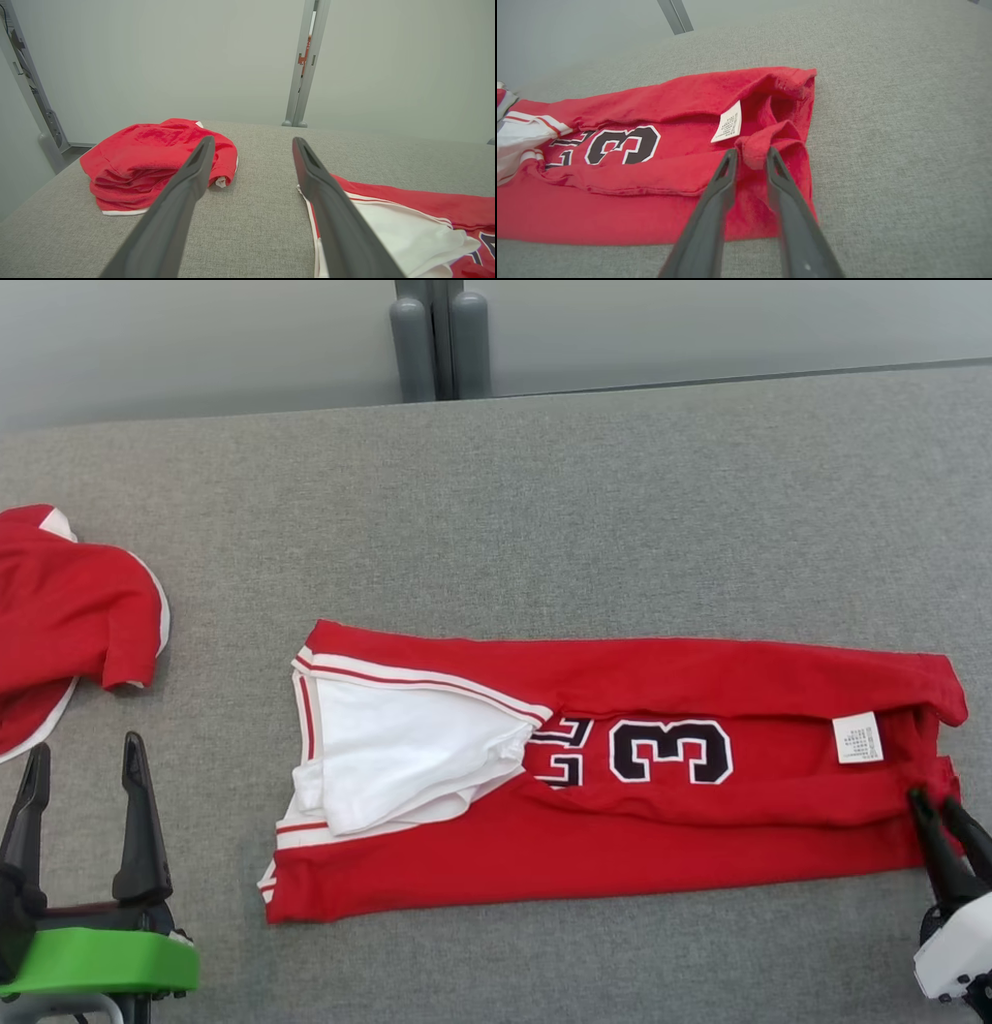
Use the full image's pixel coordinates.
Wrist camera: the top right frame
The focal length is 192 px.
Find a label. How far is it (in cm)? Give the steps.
Position in the image: (728, 122)
Opposite edges: (724, 140), (739, 100)
Size in the image = √((739 - 724)² + (140 - 100)²) = 43 px
Real size ≈ 3.4 cm
Distance from the camera = focal length · real size / size in the image = 192 · 3.4 / 43 = 15.2 cm
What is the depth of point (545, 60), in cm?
73.4
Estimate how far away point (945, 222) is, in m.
0.105
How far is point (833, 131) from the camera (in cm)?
15.2
